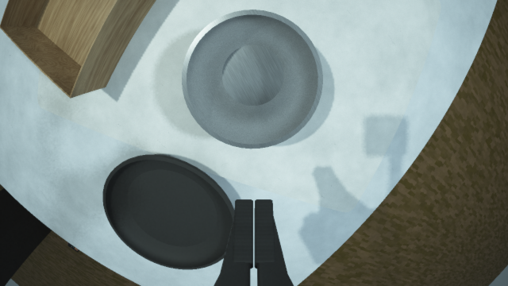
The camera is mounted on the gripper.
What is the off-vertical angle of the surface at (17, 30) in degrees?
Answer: 0
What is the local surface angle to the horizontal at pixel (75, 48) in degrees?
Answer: 0
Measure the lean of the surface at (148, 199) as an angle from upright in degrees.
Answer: 90
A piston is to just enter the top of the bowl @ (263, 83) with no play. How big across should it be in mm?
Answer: 114
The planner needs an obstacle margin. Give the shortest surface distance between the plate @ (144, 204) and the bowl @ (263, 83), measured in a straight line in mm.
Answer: 65
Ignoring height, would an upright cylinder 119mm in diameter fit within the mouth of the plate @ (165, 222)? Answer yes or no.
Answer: yes
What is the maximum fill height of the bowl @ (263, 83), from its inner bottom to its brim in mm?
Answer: 58
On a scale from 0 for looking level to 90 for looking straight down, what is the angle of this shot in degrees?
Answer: 69
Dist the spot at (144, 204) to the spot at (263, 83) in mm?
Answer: 239
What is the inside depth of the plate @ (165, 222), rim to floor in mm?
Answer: 24
